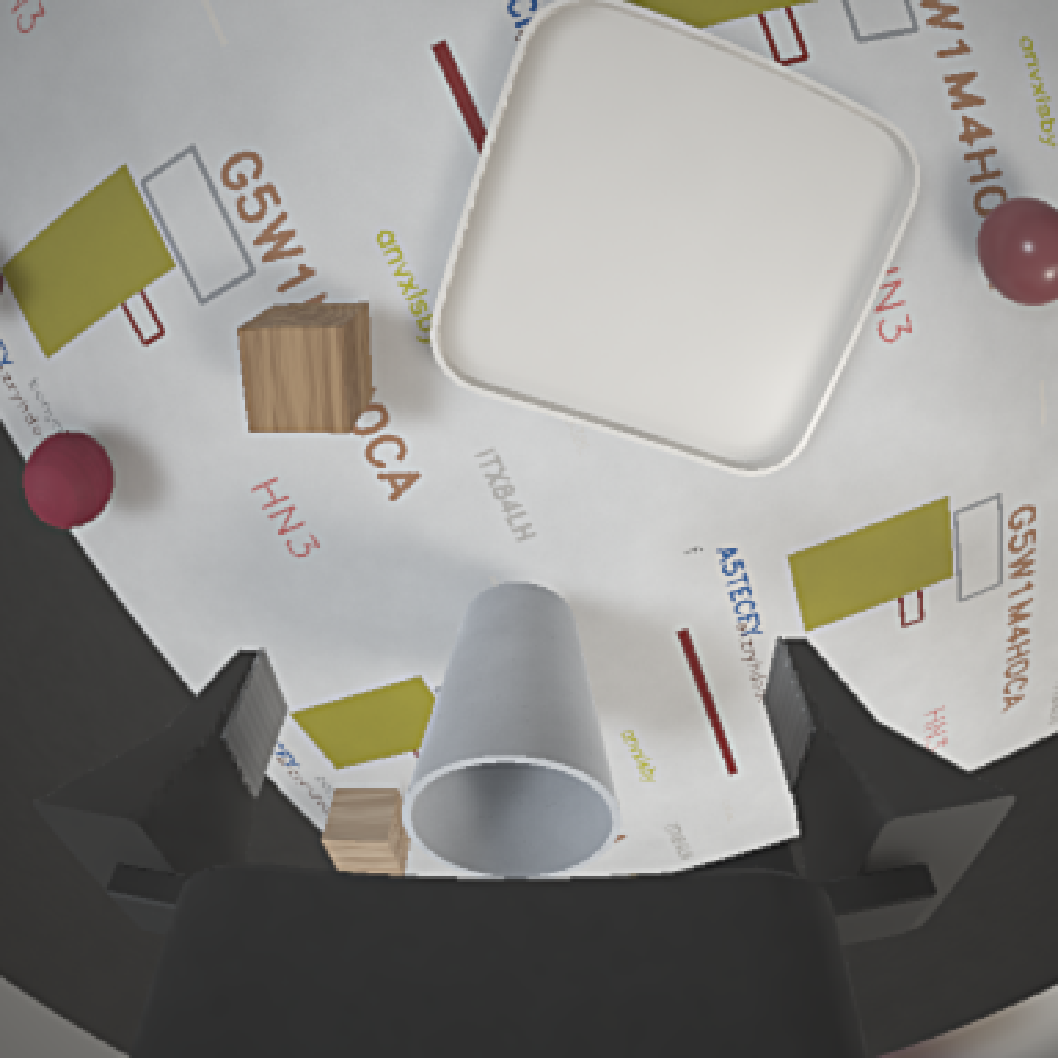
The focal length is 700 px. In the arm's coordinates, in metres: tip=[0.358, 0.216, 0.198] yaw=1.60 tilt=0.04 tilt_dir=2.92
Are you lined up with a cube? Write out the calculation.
Cube: at (307, 367)
Where the gripper would land: (530, 409)
Error right in the picture ~ -0.072 m
Error up in the picture ~ 0.029 m
Picture right, in the arm's axes = (cos(yaw), sin(yaw)) = (cos(1.60), sin(1.60)) = (-0.029, 1.000)
Picture up, in the arm's axes = (-sin(yaw), cos(yaw)) = (-1.000, -0.029)
Move = error right * picture right + error up * picture up = -0.072 * (-0.029, 1.000) + 0.029 * (-1.000, -0.029) = (-0.027, -0.073) m
New position = tip + move = (0.358, 0.216) + (-0.027, -0.073) = (0.331, 0.143) m
Length of the move = sqrt((-0.027)**2 + (-0.073)**2) = 0.078 m
Lined up (within 0.02 m)? 0.078 >= 0.02, so no
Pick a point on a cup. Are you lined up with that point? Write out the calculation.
Cup: at (513, 717)
Where the gripper would land: (530, 409)
Error right in the picture ~ -0.008 m
Error up in the picture ~ -0.076 m
Picture right, in the arm's axes = (cos(yaw), sin(yaw)) = (cos(1.60), sin(1.60)) = (-0.029, 1.000)
Picture up, in the arm's axes = (-sin(yaw), cos(yaw)) = (-1.000, -0.029)
Move = error right * picture right + error up * picture up = -0.008 * (-0.029, 1.000) + (-0.076) * (-1.000, -0.029) = (0.076, -0.006) m
New position = tip + move = (0.358, 0.216) + (0.076, -0.006) = (0.434, 0.210) m
Length of the move = sqrt(0.076**2 + (-0.006)**2) = 0.076 m
Lined up (within 0.02 m)? 0.076 >= 0.02, so no
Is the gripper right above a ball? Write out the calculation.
Ball: at (70, 480)
Where the gripper would land: (530, 409)
Error right in the picture ~ -0.189 m
Error up in the picture ~ -0.006 m
Picture right, in the arm's axes = (cos(yaw), sin(yaw)) = (cos(1.60), sin(1.60)) = (-0.029, 1.000)
Picture up, in the arm's axes = (-sin(yaw), cos(yaw)) = (-1.000, -0.029)
Move = error right * picture right + error up * picture up = -0.189 * (-0.029, 1.000) + (-0.006) * (-1.000, -0.029) = (0.011, -0.189) m
New position = tip + move = (0.358, 0.216) + (0.011, -0.189) = (0.369, 0.027) m
Length of the move = sqrt(0.011**2 + (-0.189)**2) = 0.189 m
Lined up (within 0.02 m)? 0.189 >= 0.02, so no
